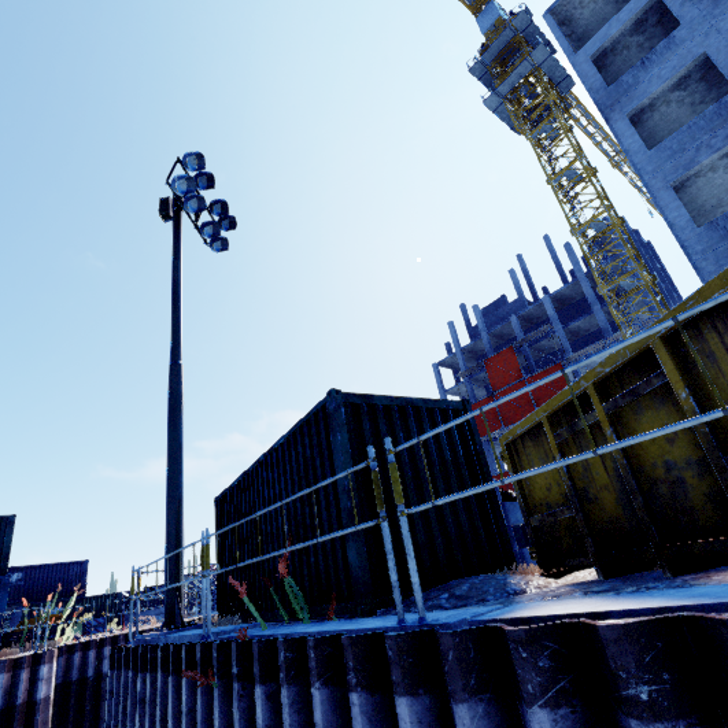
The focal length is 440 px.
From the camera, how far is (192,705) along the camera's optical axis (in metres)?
5.18

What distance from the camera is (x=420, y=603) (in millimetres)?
3147

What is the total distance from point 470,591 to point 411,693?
6.17 ft

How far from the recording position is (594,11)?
75.1 feet

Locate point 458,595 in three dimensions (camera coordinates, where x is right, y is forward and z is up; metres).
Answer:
(0.96, 4.40, -2.37)

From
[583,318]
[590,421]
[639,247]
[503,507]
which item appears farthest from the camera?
[639,247]

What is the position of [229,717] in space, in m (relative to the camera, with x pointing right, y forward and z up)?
(-1.42, 4.51, -3.74)

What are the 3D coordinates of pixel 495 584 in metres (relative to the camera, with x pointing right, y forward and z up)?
(1.34, 4.40, -2.26)

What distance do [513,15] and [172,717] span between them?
2060 inches

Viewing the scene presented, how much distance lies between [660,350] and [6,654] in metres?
22.4

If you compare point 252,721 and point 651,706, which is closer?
point 651,706

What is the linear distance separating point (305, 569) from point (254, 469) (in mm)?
2571

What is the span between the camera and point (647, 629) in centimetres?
188

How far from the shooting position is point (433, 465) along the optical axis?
598 centimetres

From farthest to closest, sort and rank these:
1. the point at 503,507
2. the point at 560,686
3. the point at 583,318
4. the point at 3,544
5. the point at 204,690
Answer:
the point at 583,318, the point at 3,544, the point at 503,507, the point at 204,690, the point at 560,686

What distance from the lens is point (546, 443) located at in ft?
15.3

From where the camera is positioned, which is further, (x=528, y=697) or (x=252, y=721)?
(x=252, y=721)

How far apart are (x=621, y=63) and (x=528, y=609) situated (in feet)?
87.9

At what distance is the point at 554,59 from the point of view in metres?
35.6

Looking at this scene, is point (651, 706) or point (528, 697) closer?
point (651, 706)

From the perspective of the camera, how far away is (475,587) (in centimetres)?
449

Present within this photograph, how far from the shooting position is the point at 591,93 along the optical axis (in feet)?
65.6

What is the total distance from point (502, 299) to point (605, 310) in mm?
18460
